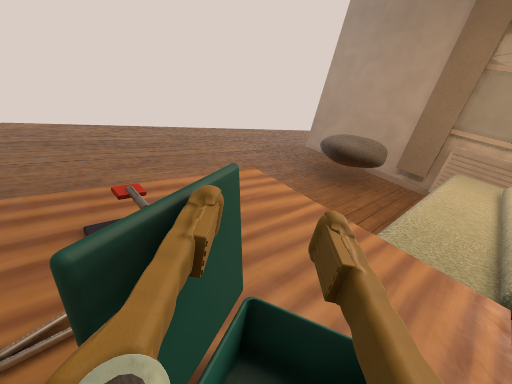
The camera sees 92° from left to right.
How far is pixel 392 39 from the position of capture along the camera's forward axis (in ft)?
11.733

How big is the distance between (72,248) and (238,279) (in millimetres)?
149

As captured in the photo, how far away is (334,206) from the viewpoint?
8.332ft

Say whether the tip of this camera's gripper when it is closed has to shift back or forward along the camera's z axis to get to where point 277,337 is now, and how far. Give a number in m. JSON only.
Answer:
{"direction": "forward", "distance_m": 0.091}

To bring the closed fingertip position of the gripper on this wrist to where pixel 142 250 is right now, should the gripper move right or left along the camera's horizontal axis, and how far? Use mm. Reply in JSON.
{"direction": "left", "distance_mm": 53}

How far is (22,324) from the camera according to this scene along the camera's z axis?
0.744ft

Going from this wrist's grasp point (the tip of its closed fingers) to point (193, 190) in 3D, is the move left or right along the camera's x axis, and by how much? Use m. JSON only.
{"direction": "left", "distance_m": 0.040}

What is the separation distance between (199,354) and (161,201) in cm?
11.0

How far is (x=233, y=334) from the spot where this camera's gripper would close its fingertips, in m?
0.120

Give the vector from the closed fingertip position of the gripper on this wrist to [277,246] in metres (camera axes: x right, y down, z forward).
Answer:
(0.030, 0.075, 0.283)

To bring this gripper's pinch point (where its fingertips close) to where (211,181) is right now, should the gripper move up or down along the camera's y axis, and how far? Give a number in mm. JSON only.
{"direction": "up", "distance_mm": 24}

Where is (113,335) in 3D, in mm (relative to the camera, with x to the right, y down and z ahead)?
(-33, 33, 57)

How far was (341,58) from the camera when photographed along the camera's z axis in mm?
4121

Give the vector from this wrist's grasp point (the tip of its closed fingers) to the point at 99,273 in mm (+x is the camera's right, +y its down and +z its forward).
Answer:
(-60, 11, -49)

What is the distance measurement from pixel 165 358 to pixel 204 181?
0.094 metres

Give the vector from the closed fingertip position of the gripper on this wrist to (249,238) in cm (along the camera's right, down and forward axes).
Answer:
(-1.7, 6.2, 28.7)

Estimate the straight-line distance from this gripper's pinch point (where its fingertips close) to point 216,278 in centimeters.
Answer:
6.4

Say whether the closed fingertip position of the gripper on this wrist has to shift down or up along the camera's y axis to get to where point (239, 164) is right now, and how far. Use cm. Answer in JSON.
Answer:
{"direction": "up", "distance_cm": 35.8}

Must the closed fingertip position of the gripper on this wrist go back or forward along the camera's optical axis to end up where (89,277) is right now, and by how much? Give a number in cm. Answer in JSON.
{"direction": "back", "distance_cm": 5.3}

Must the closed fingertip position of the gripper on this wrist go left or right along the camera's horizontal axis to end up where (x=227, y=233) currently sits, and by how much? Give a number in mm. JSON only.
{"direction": "left", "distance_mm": 27}
